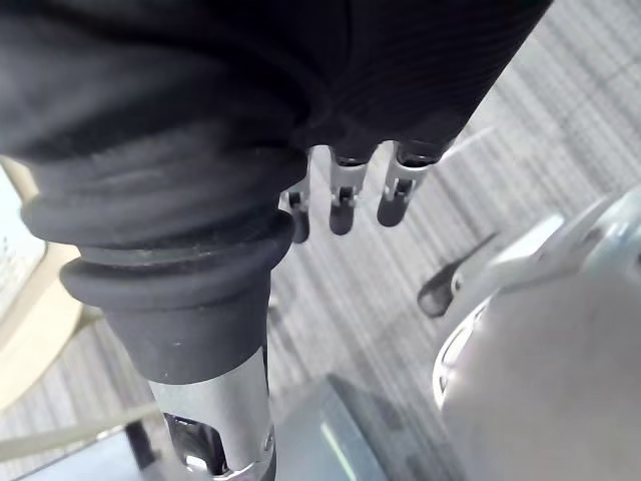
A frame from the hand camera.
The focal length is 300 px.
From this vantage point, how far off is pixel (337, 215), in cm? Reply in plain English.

The camera is separated from pixel (337, 215) by 20.3 centimeters.

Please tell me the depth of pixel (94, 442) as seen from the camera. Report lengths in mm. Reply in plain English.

In camera coordinates, pixel (94, 442) has a depth of 690 millimeters.

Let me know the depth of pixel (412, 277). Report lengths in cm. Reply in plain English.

The z-distance from the camera to pixel (412, 277) is 59.8 centimeters.

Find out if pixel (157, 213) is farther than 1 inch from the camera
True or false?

true

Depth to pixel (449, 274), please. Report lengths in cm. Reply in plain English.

In camera coordinates, pixel (449, 274) has a depth of 57.9 centimeters.

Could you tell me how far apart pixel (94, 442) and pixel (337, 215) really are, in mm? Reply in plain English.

Straight-line distance, pixel (94, 442) to pixel (337, 215): 847 millimeters.

